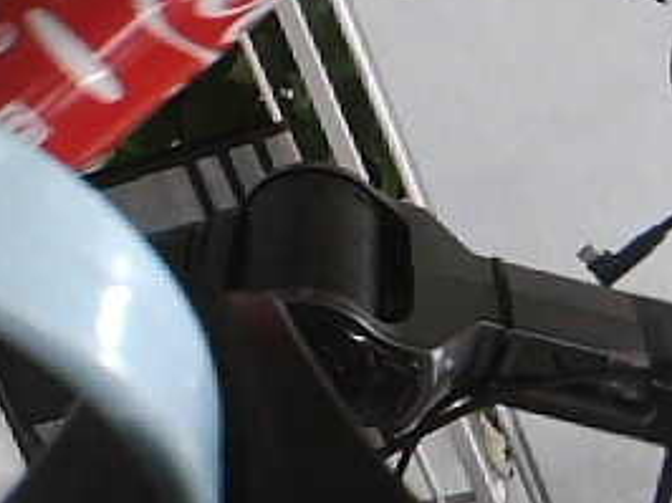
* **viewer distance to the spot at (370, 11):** 114 centimetres
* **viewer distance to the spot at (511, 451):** 137 centimetres
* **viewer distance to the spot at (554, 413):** 52 centimetres
